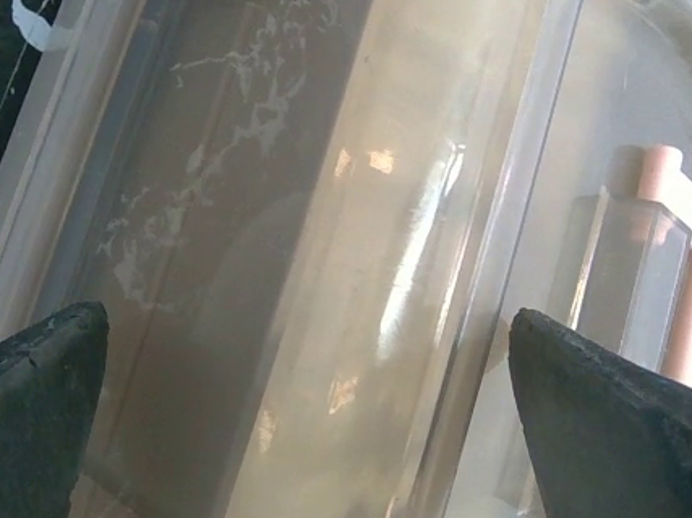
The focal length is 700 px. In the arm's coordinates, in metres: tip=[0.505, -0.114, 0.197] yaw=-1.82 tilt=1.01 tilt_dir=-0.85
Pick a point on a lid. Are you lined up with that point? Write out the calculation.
Lid: at (456, 81)
Spot straight below the gripper: (305, 321)
Error right in the picture: about 0.017 m
Error up in the picture: about 0.050 m
Picture right, in the arm's axes = (cos(yaw), sin(yaw)) = (cos(-1.82), sin(-1.82)) = (-0.247, -0.969)
Picture up, in the arm's axes = (-sin(yaw), cos(yaw)) = (0.969, -0.247)
Move = error right * picture right + error up * picture up = 0.017 * (-0.247, -0.969) + 0.050 * (0.969, -0.247) = (0.044, -0.029) m
Goal = tip + move = (0.505, -0.114) + (0.044, -0.029) = (0.549, -0.143) m
Length of the move = sqrt(0.044^2 + (-0.029)^2) = 0.053 m
Lined up (within 0.02 m)? 0.053 >= 0.02, so no
